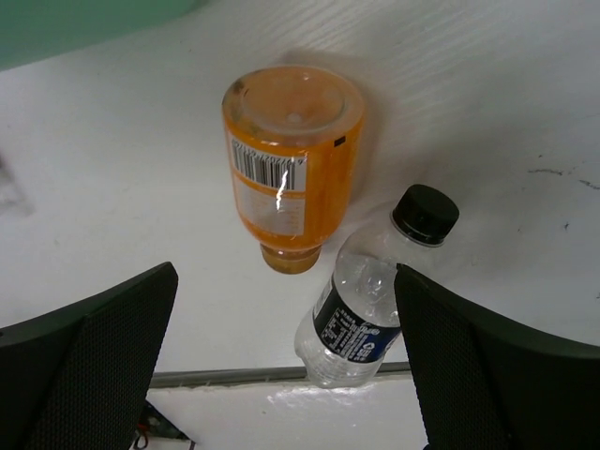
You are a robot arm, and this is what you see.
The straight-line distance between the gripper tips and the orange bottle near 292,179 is 3.9 cm.
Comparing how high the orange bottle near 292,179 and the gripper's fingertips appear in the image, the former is higher.
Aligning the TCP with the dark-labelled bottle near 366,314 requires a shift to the right.
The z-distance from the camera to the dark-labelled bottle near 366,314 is 20.7 cm.
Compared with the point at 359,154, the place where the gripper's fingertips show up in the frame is lower.
